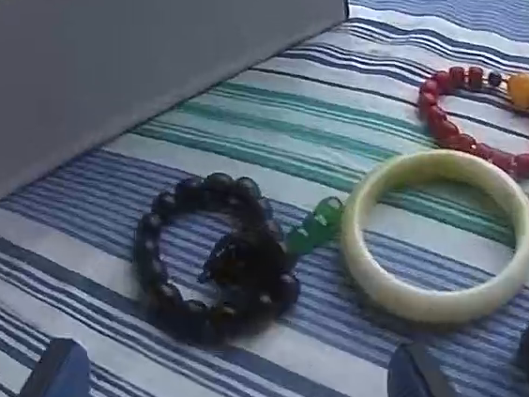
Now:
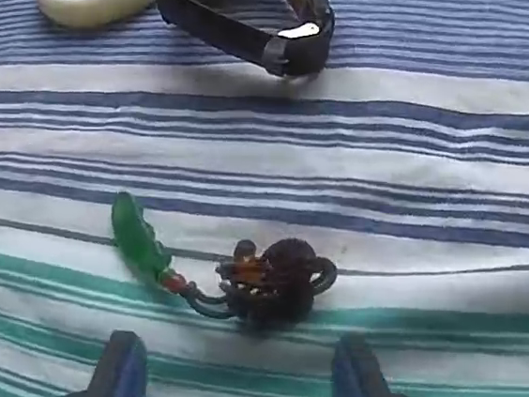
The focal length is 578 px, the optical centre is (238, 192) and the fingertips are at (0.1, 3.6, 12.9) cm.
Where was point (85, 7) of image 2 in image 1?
[419, 303]
